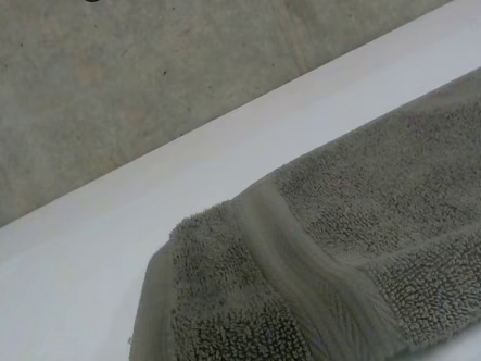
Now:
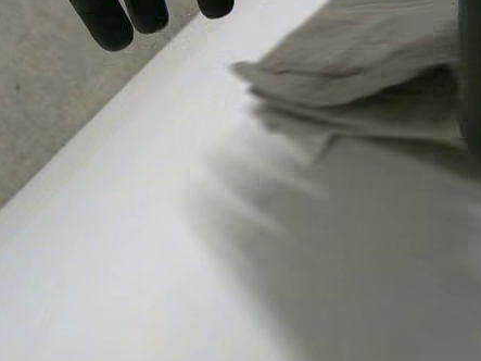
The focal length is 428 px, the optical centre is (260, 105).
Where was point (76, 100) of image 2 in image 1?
[206, 100]
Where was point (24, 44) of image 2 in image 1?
[184, 38]
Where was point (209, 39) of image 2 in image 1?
[347, 85]
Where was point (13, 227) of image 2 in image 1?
[127, 190]
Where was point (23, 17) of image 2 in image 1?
[191, 16]
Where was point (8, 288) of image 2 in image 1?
[121, 238]
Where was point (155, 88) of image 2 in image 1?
[285, 112]
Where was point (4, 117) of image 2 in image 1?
[145, 94]
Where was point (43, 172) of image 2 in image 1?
[159, 152]
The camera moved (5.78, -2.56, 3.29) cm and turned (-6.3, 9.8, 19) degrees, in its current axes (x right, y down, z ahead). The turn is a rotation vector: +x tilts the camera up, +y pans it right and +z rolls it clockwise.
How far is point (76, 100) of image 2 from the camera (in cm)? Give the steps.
Match in image 1: (206, 100)
Lens distortion: small
With the camera's turn undone = (206, 100) rotated by (6.3, -9.8, -19) degrees = (123, 83)
Parallax in x = 123 - 76 = 47 px
Pixels from centre = 123 - 260 = -137 px
Depth = (focal length * move right - pixels from centre * move ahead) / parallax = (428 * 5.78 - (-137) * 3.29) / 47 = (2473.84 - (-450.73)) / 47 = 2924.57 / 47 = 62.2 cm
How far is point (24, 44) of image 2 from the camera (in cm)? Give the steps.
Match in image 1: (184, 38)
Lens distortion: small
With the camera's turn undone = (184, 38) rotated by (6.3, -9.8, -19) degrees = (77, 28)
Parallax in x = 77 - 24 = 53 px
Pixels from centre = 77 - 260 = -183 px
Depth = (focal length * move right - pixels from centre * move ahead) / parallax = (428 * 5.78 - (-183) * 3.29) / 53 = (2473.84 - (-602.07)) / 53 = 3075.91 / 53 = 58.0 cm
